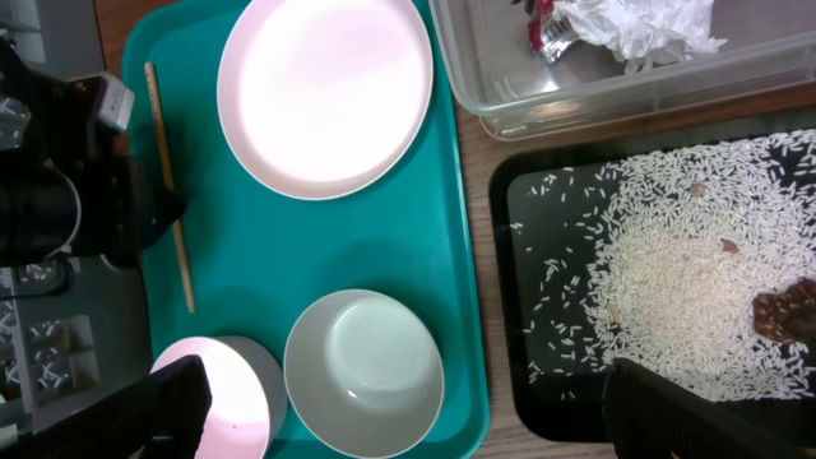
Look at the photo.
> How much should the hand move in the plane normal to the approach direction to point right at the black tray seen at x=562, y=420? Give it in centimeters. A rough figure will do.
Right: 11 cm / down: 18 cm.
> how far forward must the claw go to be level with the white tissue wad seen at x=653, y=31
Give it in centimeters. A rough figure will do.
18 cm.
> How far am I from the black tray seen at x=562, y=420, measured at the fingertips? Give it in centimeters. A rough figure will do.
25 cm.
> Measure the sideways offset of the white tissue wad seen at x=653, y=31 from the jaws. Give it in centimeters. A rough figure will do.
Right: 13 cm.
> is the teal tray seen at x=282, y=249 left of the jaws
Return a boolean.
True
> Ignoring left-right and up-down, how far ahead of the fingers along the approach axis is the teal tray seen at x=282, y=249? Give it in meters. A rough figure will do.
0.25 m.
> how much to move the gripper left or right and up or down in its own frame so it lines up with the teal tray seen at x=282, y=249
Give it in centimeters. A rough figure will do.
Left: 11 cm / down: 9 cm.
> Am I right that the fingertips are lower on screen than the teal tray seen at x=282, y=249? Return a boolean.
True.
